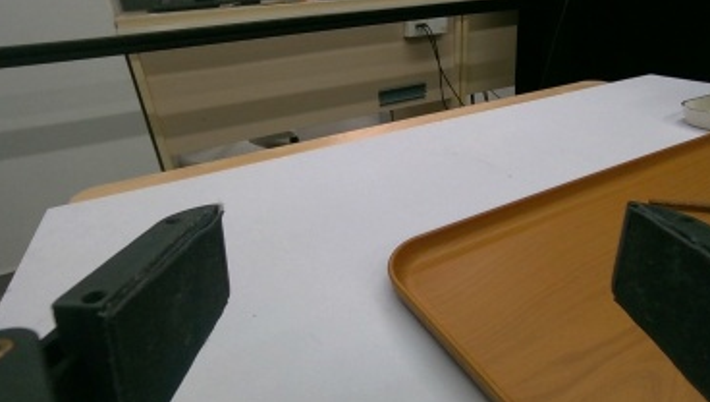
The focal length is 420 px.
Question: How far from the camera would you say the spot at pixel x=436, y=145 is? Measure in cm.
Answer: 43.1 cm

Question: Figure out the depth difference between the spot at pixel x=300, y=113 and the closer spot at pixel x=695, y=341
Measure in cm.
Answer: 140.7 cm

Question: Which would the camera see as farther away: the spot at pixel x=417, y=240 or the spot at pixel x=54, y=229?
Answer: the spot at pixel x=54, y=229

